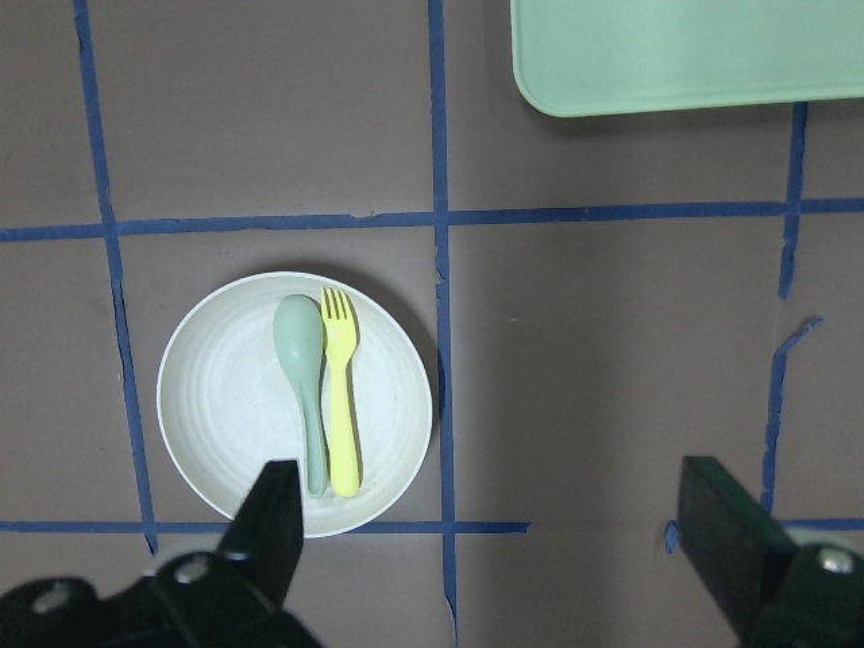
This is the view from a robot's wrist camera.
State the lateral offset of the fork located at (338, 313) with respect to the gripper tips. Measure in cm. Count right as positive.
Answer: -9.2
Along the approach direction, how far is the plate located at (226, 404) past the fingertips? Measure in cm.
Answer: 30.0
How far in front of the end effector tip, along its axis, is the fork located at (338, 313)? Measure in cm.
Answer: 28.7
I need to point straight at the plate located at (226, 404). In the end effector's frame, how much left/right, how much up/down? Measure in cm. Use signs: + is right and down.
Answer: (-18.1, 8.8)
